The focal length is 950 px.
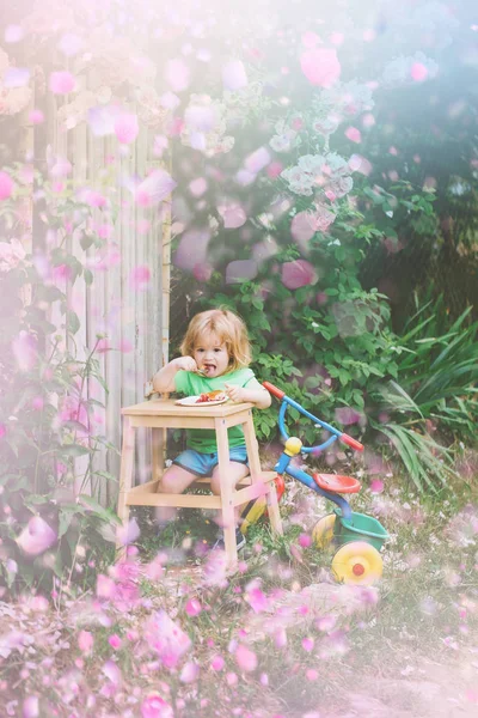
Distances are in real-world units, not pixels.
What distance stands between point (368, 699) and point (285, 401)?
1.35 meters

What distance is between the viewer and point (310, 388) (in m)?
4.83

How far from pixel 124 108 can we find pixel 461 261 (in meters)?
3.46

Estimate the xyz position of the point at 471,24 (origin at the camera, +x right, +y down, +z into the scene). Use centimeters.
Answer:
(134, -193, 548)

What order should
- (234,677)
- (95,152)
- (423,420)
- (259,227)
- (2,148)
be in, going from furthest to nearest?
1. (423,420)
2. (259,227)
3. (95,152)
4. (2,148)
5. (234,677)

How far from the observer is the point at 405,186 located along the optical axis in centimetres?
521

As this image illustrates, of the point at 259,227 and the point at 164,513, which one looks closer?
the point at 164,513

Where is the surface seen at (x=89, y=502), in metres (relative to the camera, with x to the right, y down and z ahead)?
(-0.43, 0.41, 2.70)

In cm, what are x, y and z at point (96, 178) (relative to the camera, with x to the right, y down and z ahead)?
(-50, -63, 331)

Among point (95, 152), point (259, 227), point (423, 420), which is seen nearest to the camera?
point (95, 152)

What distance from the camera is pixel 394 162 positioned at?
5617mm

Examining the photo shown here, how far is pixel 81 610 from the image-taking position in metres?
2.56

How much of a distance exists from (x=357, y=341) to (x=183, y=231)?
1070 millimetres

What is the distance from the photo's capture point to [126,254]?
369 centimetres

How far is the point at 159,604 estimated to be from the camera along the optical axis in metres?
2.73

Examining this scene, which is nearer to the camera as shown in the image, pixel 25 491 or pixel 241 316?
pixel 25 491

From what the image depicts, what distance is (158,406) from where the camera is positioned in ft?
10.9

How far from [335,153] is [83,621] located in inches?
105

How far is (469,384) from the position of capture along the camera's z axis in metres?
5.71

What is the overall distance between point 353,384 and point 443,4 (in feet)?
7.01

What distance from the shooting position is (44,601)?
102 inches

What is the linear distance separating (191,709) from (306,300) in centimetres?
275

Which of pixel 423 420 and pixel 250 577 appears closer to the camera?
pixel 250 577
